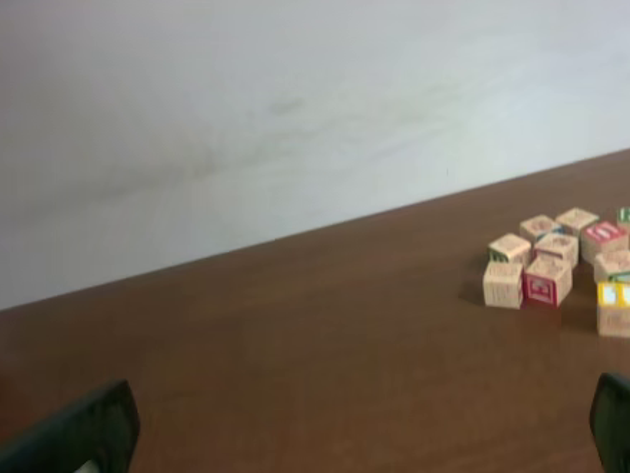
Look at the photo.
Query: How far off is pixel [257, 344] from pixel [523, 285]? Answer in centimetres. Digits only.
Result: 25.8
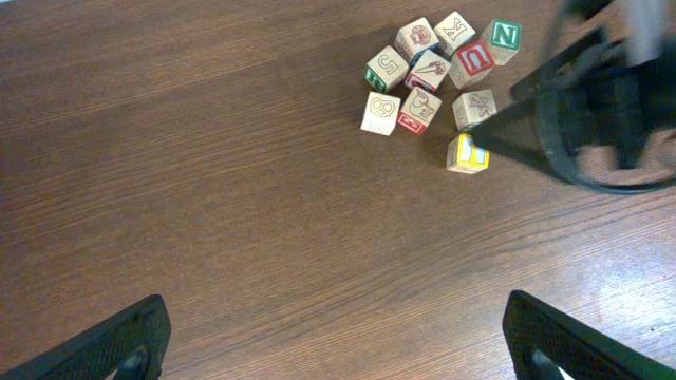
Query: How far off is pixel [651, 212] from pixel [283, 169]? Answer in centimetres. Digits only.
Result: 38.2
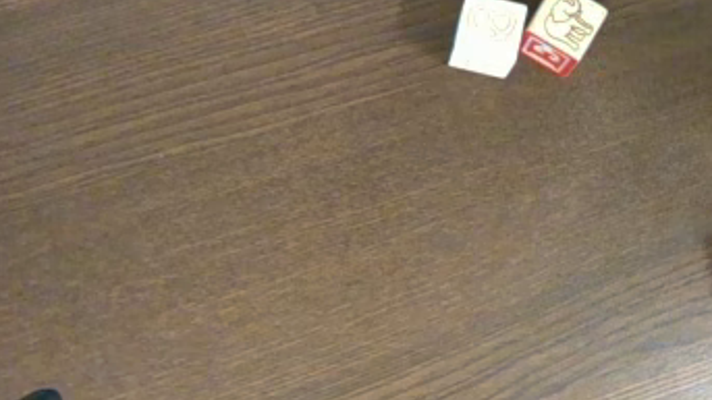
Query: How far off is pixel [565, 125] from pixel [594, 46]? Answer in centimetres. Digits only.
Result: 4.6
